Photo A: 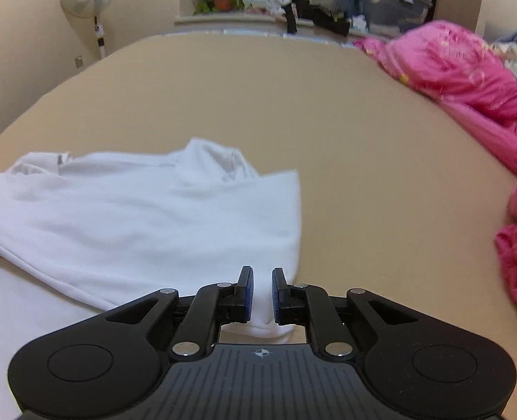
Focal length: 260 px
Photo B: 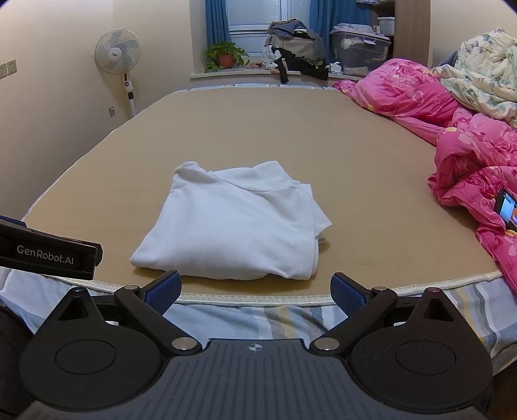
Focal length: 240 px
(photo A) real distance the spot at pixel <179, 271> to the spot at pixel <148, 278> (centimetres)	2.4
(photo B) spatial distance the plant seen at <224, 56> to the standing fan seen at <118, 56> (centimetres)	102.2
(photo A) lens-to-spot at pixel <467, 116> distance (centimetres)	54.5
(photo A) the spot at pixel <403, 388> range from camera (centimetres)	3.9
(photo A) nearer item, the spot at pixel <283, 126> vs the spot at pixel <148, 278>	spot at pixel <148, 278>
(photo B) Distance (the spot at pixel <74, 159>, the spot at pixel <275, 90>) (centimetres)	154.1
